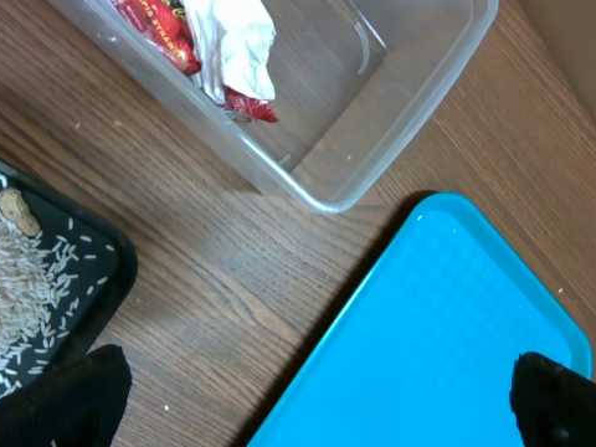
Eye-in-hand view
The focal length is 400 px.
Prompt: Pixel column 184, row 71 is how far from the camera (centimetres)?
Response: About 24.9 cm.

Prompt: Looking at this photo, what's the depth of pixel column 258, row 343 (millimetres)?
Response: 288 mm or so.

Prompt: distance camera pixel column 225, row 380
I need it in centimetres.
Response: Looks like 28.0 cm.

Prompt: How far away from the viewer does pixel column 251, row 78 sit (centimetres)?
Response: Approximately 23.3 cm.

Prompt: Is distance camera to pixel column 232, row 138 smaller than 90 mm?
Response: No.

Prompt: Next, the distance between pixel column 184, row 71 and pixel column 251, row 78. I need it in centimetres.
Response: Roughly 4.6 cm.

